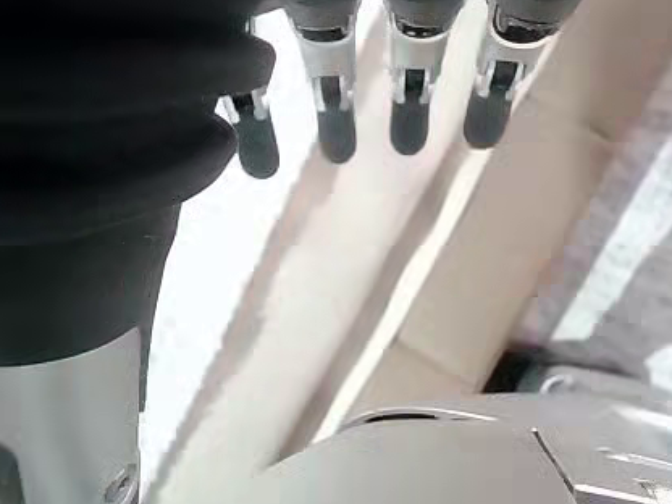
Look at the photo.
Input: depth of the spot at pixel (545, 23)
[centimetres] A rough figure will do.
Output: 11 centimetres
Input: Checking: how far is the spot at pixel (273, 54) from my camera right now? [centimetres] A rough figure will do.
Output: 7 centimetres
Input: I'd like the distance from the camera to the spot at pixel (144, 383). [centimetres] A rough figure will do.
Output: 8 centimetres
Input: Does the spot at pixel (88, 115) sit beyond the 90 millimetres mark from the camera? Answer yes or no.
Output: no
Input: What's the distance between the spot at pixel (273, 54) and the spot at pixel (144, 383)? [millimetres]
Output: 54 millimetres
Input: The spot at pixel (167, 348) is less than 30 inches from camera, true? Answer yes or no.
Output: yes
